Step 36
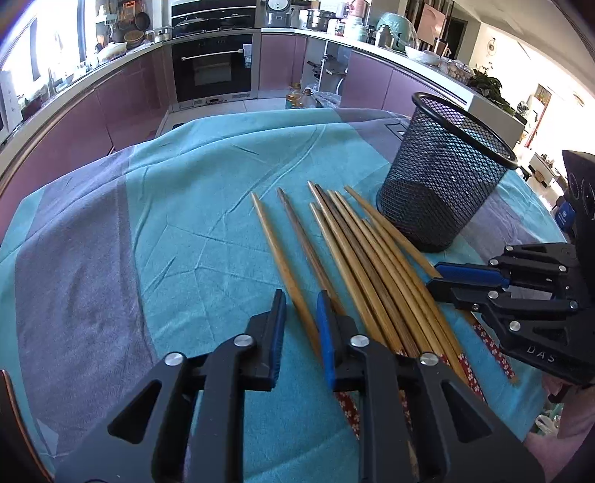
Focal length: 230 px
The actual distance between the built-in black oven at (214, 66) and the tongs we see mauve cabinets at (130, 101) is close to 106 centimetres.
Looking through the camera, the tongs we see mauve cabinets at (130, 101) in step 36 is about 83 centimetres away.
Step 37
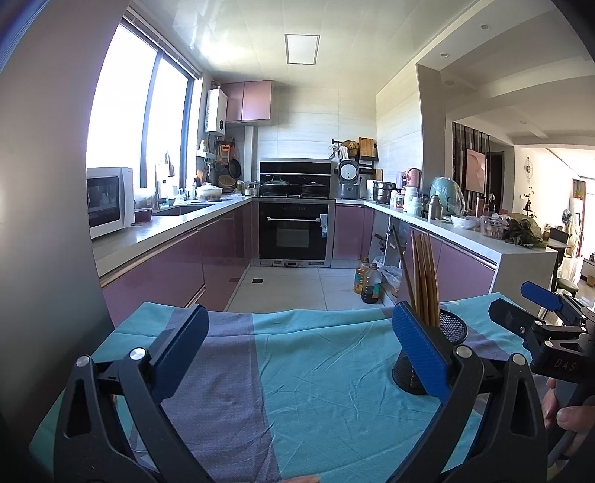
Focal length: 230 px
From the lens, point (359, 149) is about 267 centimetres away.
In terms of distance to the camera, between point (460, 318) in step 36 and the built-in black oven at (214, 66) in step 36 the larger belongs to the built-in black oven at (214, 66) in step 36.
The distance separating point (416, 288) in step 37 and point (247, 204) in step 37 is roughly 208 centimetres.
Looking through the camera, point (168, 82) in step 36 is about 144 centimetres away.
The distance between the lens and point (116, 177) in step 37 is 61 centimetres.
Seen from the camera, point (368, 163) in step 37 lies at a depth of 272 centimetres.
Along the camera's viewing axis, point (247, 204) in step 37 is 221 centimetres out.
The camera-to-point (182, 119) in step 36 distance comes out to 163 centimetres.
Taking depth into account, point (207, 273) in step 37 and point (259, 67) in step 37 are 216 centimetres apart.
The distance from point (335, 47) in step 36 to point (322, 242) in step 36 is 162 centimetres.
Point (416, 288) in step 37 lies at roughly 29 centimetres from the camera.
